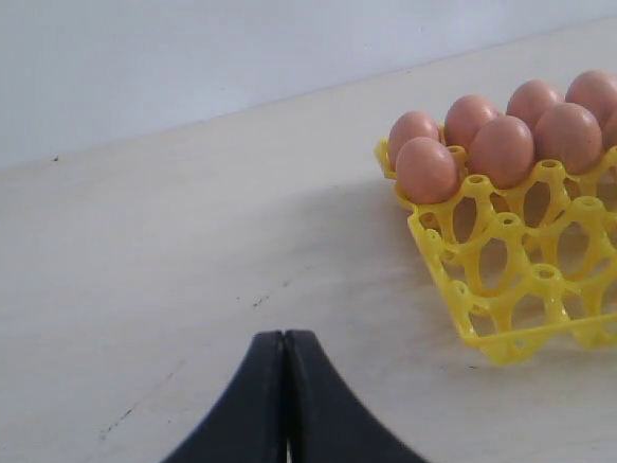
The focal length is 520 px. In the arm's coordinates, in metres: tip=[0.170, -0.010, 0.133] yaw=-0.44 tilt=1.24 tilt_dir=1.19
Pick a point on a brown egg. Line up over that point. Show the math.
Brown egg: at (428, 172)
Going straight down, the gripper lands: below the image
Error right in the image ~ 0.085 m
Error up in the image ~ 0.227 m
Image right, in the arm's axes = (cos(yaw), sin(yaw)) = (cos(-0.44), sin(-0.44)) = (0.905, -0.426)
Image up, in the arm's axes = (-sin(yaw), cos(yaw)) = (0.426, 0.905)
Move = error right * image right + error up * image up = 0.085 * (0.905, -0.426) + 0.227 * (0.426, 0.905) = (0.174, 0.169) m
Target = tip + move = (0.170, -0.010) + (0.174, 0.169) = (0.344, 0.159) m
Length of the move = sqrt(0.174**2 + 0.169**2) = 0.243 m
Lined up already (within 0.02 m)? 0.243 >= 0.02, so no
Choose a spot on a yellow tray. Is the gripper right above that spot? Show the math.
Yellow tray: at (522, 259)
Going straight down, the gripper lands: below the image
Error right in the image ~ 0.123 m
Error up in the image ~ 0.154 m
Image right, in the arm's axes = (cos(yaw), sin(yaw)) = (cos(-0.44), sin(-0.44)) = (0.905, -0.426)
Image up, in the arm's axes = (-sin(yaw), cos(yaw)) = (0.426, 0.905)
Move = error right * image right + error up * image up = 0.123 * (0.905, -0.426) + 0.154 * (0.426, 0.905) = (0.177, 0.087) m
Target = tip + move = (0.170, -0.010) + (0.177, 0.087) = (0.347, 0.077) m
Length of the move = sqrt(0.177**2 + 0.087**2) = 0.197 m
Lined up (within 0.02 m)? 0.197 >= 0.02, so no
